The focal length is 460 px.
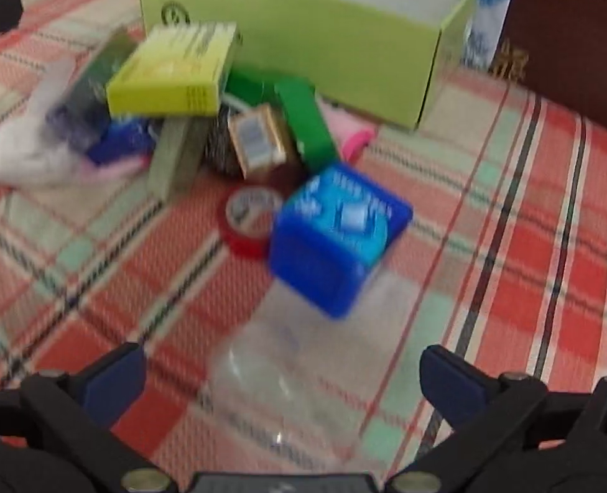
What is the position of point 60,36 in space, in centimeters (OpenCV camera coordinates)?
(-26.9, -23.5, 42.7)

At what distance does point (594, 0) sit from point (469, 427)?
0.437m

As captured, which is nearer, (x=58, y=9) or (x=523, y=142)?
(x=523, y=142)

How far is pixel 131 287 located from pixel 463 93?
328mm

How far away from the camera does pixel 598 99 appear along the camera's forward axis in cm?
38.9

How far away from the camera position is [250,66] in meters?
0.364

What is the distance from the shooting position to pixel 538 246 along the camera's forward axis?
288 mm

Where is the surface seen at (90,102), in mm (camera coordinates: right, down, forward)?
(-133, -91, 260)

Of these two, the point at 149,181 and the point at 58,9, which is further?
the point at 58,9

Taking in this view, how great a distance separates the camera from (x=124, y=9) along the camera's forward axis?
469mm

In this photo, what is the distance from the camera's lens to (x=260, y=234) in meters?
0.255

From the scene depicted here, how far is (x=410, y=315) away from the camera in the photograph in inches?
9.68

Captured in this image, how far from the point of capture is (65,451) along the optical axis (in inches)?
2.43

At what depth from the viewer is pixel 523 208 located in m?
0.310

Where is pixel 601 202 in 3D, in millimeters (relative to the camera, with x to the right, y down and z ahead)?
(245, -36, 323)

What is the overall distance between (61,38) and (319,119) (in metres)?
0.357

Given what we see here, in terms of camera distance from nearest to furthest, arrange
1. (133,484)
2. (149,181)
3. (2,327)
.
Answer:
1. (133,484)
2. (2,327)
3. (149,181)

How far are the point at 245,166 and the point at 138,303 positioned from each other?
92mm

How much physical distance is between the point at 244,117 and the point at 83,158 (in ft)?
0.424

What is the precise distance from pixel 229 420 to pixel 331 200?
116mm

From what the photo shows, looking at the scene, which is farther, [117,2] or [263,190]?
[117,2]

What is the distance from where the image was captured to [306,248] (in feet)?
0.731

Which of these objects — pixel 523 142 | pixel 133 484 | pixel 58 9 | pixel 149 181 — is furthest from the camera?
pixel 58 9
